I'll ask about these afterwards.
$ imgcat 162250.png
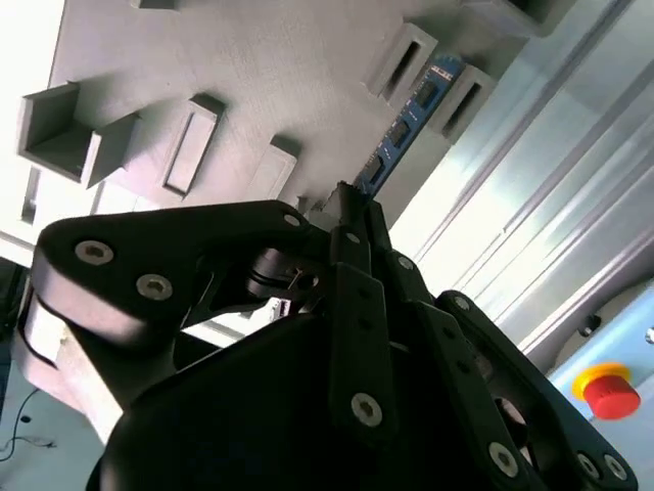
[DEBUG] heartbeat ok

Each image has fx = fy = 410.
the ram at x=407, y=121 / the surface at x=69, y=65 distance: 18cm
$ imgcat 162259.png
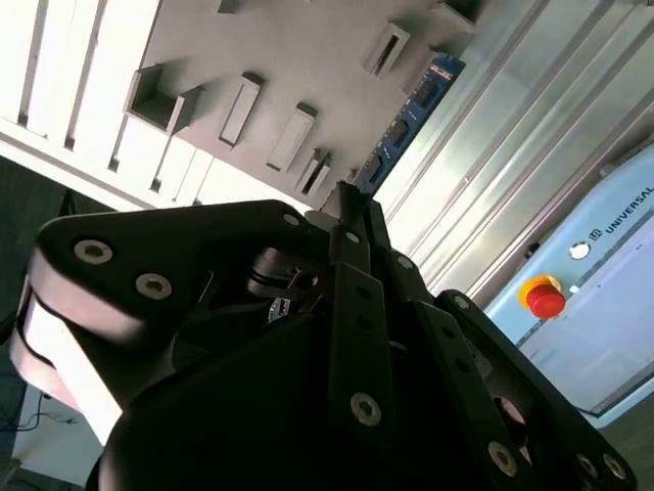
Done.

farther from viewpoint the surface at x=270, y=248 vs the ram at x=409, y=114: the ram at x=409, y=114
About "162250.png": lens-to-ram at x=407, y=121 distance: 15cm
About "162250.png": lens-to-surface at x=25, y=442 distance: 156cm
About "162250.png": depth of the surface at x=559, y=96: 22cm
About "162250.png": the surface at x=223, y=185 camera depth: 24cm
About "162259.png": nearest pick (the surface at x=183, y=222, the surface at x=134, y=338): the surface at x=134, y=338
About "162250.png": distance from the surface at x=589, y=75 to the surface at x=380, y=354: 22cm
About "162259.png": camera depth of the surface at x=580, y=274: 35cm
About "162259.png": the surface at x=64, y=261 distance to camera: 7cm
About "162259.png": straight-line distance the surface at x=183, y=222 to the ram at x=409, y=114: 10cm
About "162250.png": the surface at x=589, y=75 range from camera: 21cm
